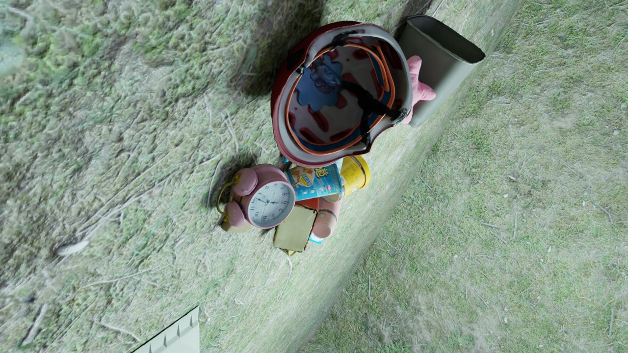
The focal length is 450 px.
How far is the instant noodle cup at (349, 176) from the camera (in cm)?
120.4
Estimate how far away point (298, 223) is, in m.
1.050
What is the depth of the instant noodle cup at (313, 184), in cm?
98.7
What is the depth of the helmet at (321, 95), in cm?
73.0
